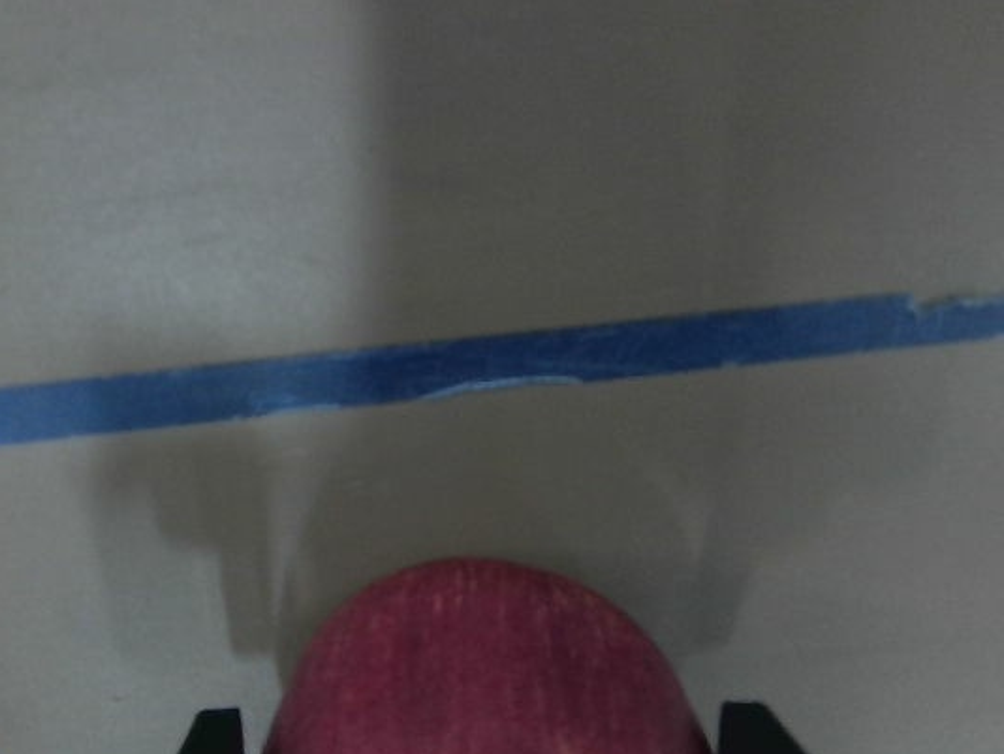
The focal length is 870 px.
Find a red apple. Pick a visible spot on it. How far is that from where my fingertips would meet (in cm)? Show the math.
Where the fingertips would meet: pixel (475, 733), depth ≈ 16.0 cm
Red apple: pixel (480, 717), depth ≈ 11.7 cm
Forward = object depth - fingertip depth = 11.7 - 16.0 = -4.3 cm
Right of the fingertips ≈ -0.3 cm
Down from the fingertips ≈ -1.8 cm
Distance = sqrt(forward^2 + right^2 + down^2) = sqrt((-4.3)^2 + (-0.3)^2 + (-1.8)^2) = 4.7 cm
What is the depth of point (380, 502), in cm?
15.1
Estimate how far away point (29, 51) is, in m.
0.12
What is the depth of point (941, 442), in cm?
15.6
